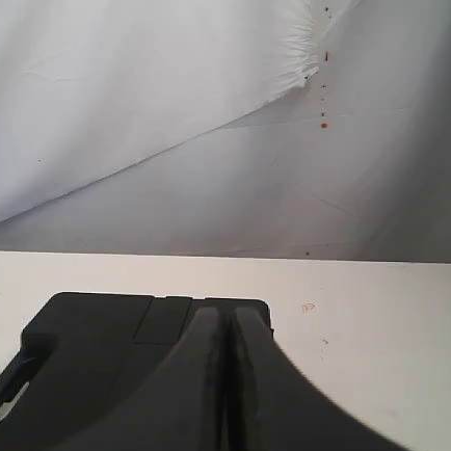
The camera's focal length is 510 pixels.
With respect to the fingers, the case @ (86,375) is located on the left.
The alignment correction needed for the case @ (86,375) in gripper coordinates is 10 cm left and 17 cm down.
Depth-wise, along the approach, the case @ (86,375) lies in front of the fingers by 23 cm.
